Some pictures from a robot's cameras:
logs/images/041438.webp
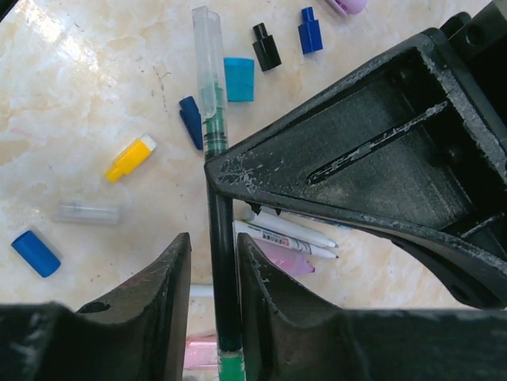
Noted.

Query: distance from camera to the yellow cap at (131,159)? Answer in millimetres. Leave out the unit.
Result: 228
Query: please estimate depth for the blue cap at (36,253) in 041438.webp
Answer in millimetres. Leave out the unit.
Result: 211
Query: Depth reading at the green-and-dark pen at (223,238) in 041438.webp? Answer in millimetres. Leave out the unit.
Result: 129
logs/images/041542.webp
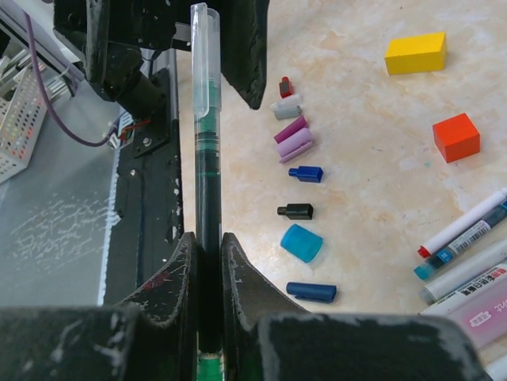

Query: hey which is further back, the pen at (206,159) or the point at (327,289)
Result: point at (327,289)
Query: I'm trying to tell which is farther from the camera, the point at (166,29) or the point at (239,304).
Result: point at (166,29)
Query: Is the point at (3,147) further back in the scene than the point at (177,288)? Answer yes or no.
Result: Yes
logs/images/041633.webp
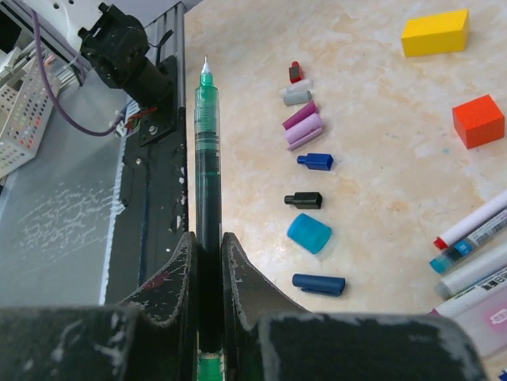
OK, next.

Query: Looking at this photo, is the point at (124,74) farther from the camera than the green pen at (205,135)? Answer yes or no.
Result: Yes
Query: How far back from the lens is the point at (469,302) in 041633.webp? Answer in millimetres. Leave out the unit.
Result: 223
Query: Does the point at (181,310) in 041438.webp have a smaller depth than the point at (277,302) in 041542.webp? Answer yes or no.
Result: No
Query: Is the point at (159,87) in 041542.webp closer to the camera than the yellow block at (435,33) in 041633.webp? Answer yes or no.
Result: No
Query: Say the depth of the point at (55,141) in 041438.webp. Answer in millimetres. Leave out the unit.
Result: 214
